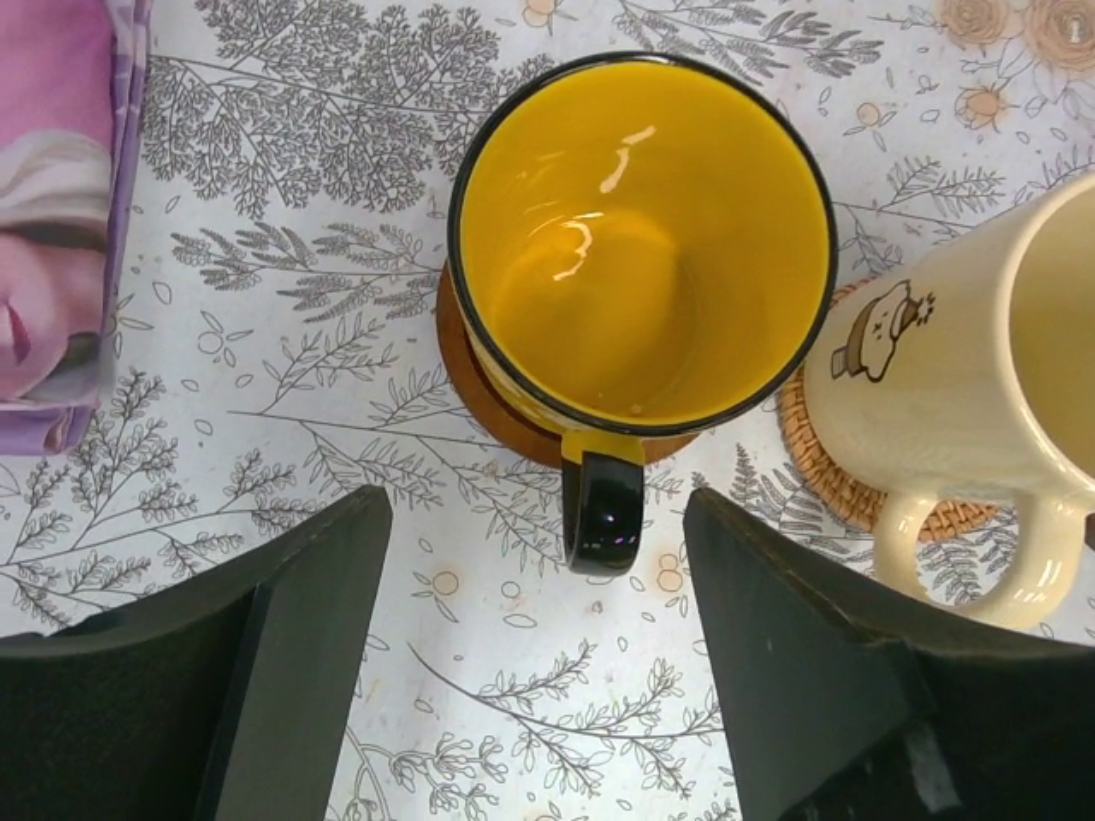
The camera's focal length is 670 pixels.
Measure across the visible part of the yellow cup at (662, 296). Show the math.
Physical size ≈ 8.7 cm
Edges: (560, 66), (719, 423)
Size in the image = √((719 - 560)² + (423 - 66)²) = 391 px
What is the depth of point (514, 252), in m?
0.212
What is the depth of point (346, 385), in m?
0.230
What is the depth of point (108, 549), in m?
0.218
